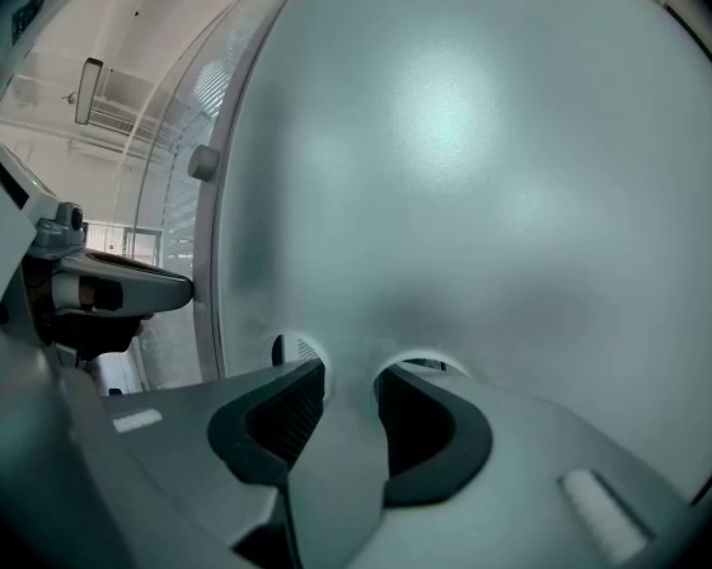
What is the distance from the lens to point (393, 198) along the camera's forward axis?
0.109 metres

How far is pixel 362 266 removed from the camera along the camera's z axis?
0.116 meters

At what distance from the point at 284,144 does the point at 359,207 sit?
8.6cm

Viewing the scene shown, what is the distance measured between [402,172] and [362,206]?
3.4cm

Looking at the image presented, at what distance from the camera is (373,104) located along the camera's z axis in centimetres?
10.7

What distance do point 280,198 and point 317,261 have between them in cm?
5.6

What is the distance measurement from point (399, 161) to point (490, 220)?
67 mm

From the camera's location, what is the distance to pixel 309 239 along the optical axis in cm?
12.2

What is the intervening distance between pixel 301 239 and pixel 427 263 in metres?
0.082

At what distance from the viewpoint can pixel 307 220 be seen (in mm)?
122

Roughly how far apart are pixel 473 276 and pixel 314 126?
6.09 inches

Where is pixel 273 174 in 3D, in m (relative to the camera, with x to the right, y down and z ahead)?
(-0.063, -0.084, 0.126)

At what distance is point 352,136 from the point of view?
4.38 inches

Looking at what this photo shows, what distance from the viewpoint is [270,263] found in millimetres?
130

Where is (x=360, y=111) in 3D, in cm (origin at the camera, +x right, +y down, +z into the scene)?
(0.3, -12.8, 10.9)

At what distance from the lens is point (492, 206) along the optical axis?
96mm

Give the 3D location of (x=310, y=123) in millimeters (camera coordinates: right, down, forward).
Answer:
(-35, -124, 117)

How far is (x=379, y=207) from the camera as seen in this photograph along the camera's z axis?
0.365ft
